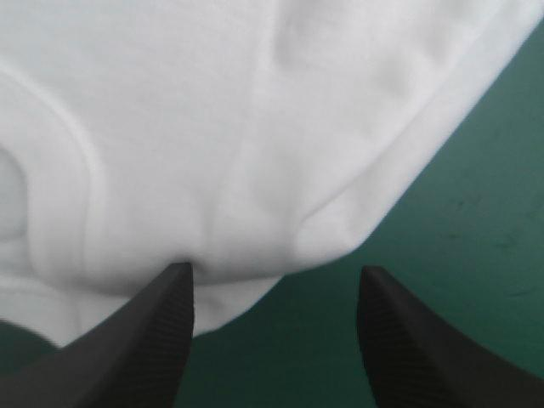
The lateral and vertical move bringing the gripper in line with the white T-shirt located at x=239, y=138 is 1.2 centimetres left and 3.9 centimetres up.
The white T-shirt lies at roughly 13.8 centimetres from the camera.
